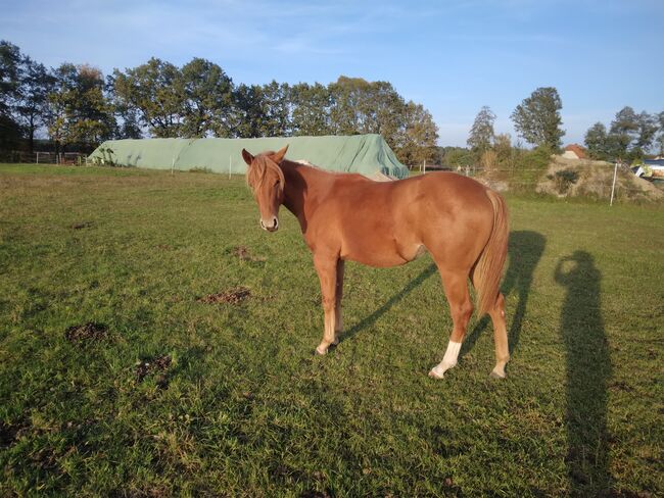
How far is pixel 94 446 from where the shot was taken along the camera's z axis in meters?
2.62

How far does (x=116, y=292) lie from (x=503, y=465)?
5.27 metres

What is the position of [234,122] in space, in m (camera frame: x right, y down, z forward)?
(-15.05, -19.47, 56.41)

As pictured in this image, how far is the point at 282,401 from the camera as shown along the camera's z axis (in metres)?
3.20

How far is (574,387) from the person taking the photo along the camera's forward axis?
357 cm

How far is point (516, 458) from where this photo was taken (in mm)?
2670

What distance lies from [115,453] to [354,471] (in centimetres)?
167

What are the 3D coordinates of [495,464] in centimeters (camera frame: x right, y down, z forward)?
(116, 153, 258)

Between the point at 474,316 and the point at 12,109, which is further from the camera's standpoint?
the point at 12,109

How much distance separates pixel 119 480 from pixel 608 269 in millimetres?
9035

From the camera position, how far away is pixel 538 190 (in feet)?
65.9

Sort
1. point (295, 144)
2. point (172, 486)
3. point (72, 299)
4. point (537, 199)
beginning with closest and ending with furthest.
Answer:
point (172, 486) < point (72, 299) < point (537, 199) < point (295, 144)

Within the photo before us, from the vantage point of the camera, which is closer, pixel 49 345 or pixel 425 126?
pixel 49 345

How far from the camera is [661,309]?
220 inches

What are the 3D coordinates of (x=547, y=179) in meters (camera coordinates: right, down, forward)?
(11.86, -3.86, 20.16)

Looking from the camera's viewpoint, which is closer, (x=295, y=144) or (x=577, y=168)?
(x=577, y=168)

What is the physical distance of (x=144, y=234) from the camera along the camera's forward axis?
9117 millimetres

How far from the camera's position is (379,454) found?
267cm

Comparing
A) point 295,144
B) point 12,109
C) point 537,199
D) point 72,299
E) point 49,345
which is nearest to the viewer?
point 49,345

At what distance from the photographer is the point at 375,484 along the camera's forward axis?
240 cm

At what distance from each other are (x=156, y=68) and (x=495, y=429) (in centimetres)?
6406

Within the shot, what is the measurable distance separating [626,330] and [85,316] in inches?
276

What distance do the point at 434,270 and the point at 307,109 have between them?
2284 inches
